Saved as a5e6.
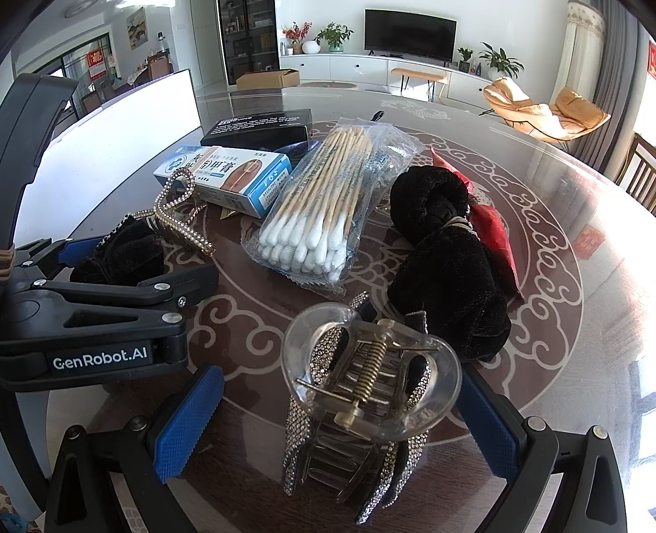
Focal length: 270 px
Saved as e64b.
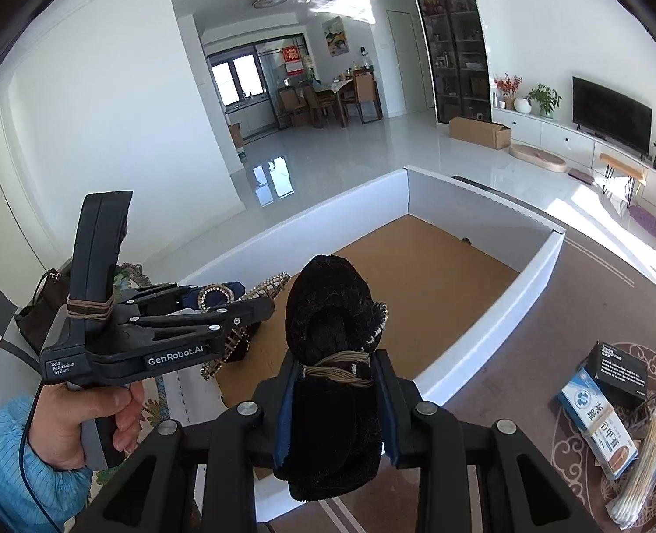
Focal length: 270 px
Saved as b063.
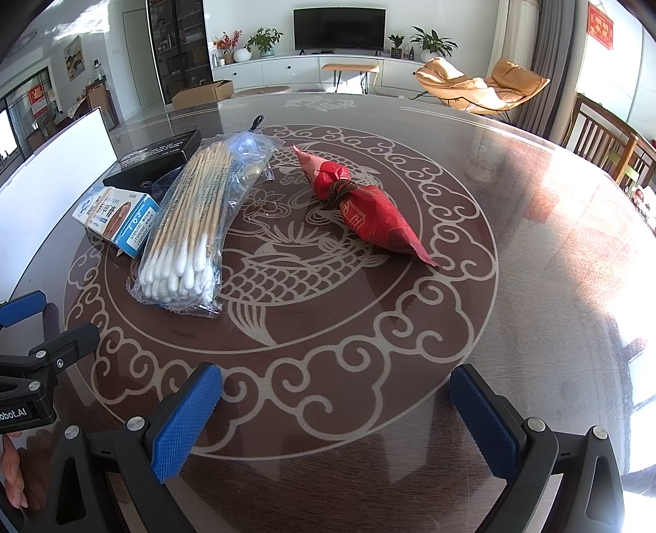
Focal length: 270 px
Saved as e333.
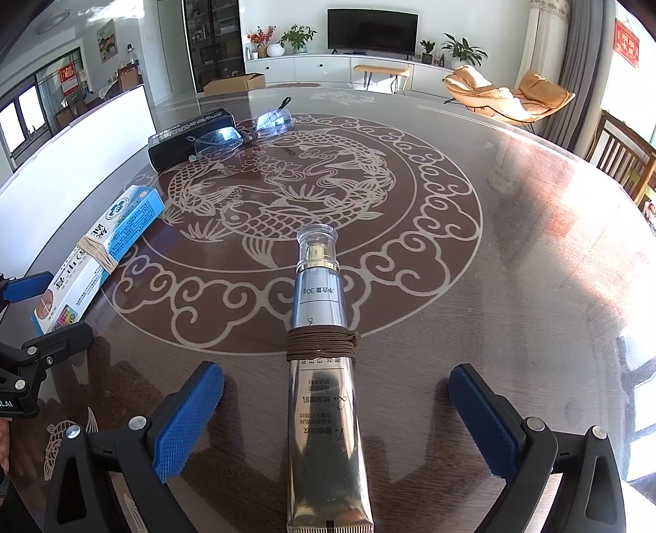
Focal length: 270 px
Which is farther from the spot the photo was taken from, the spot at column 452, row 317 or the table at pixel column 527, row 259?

The table at pixel column 527, row 259 lies farther out.

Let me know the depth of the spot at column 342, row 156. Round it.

Estimated at 24 cm.

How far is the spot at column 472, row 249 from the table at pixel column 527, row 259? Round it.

5 cm

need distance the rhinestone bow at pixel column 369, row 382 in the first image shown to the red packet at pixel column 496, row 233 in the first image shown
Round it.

It's about 11 cm.

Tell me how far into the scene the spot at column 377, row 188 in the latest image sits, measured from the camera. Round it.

Depth: 21 cm.

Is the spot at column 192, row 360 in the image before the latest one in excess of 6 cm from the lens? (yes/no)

Yes

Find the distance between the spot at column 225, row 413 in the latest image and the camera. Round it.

About 10 cm.

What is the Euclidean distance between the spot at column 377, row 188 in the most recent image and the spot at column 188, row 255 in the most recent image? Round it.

Close to 15 cm.

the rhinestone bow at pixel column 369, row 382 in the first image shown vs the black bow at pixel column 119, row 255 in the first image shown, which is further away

My answer is the black bow.

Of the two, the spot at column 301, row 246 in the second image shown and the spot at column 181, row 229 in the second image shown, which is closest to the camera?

Should be the spot at column 301, row 246 in the second image shown.

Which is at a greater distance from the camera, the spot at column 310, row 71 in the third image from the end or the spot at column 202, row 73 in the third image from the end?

It would be the spot at column 310, row 71 in the third image from the end.

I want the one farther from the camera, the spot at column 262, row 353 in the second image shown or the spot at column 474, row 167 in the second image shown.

The spot at column 474, row 167 in the second image shown is the more distant one.

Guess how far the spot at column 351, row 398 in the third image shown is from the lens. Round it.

Around 11 cm.

